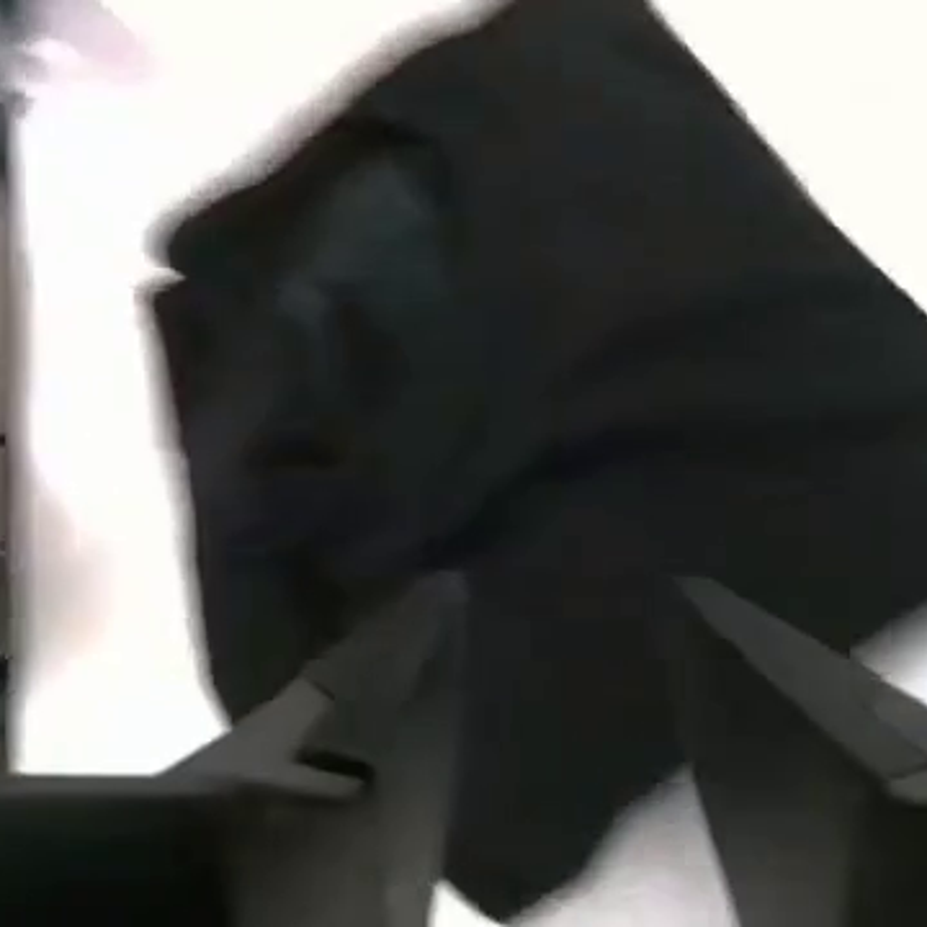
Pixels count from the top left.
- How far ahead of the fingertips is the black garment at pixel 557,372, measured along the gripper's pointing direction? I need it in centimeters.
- 11.9 cm
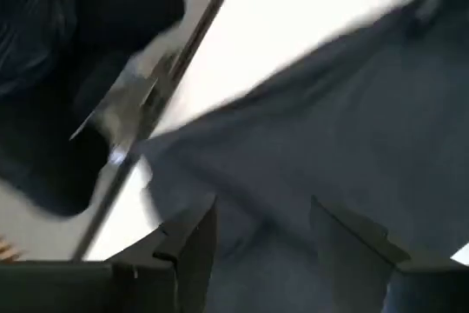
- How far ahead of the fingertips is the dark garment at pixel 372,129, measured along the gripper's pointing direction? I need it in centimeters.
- 22.2 cm
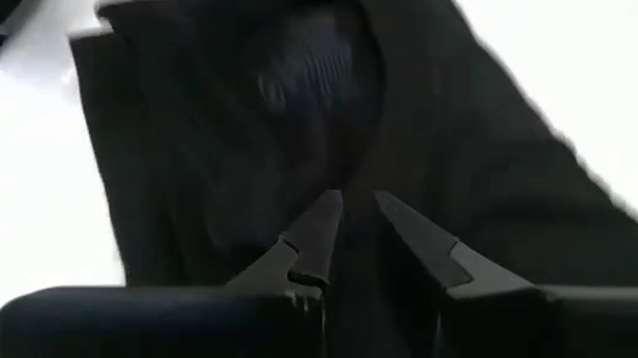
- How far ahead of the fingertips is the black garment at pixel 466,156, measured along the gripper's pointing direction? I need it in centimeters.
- 9.4 cm
